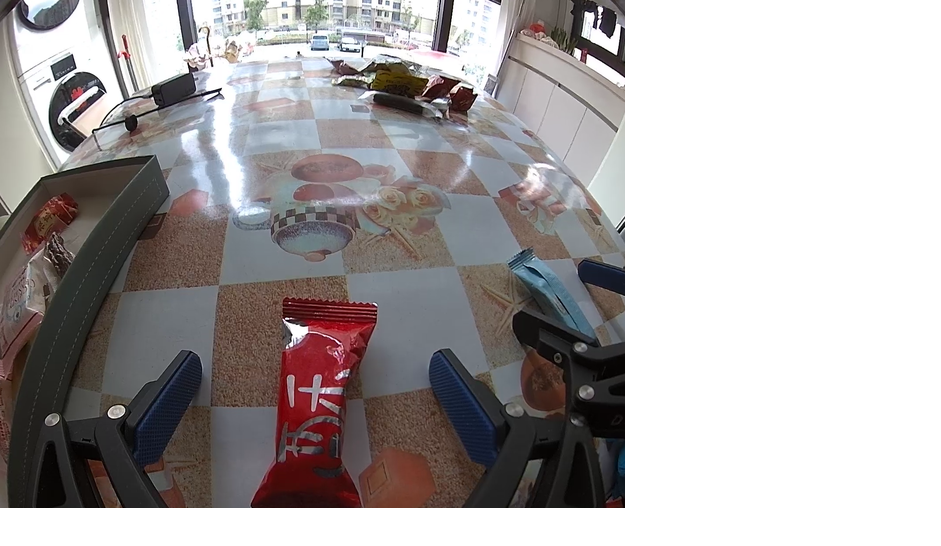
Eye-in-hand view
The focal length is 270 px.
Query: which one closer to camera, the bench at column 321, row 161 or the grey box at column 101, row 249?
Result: The grey box.
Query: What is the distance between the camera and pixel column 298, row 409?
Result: 8.0 centimeters.
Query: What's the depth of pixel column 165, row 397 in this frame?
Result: 7.1 centimeters.
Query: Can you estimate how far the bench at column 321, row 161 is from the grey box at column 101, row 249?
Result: 16.5 centimeters.
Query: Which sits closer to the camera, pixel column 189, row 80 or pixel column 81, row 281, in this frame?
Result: Pixel column 81, row 281.
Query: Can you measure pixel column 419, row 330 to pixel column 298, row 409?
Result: 6.8 centimeters.
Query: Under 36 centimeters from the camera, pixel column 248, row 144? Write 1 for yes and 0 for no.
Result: 1
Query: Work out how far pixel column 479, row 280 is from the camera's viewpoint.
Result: 13.3 centimeters.
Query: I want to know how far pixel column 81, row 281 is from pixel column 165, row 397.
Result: 9.0 centimeters.
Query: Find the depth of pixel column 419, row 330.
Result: 11.6 centimeters.
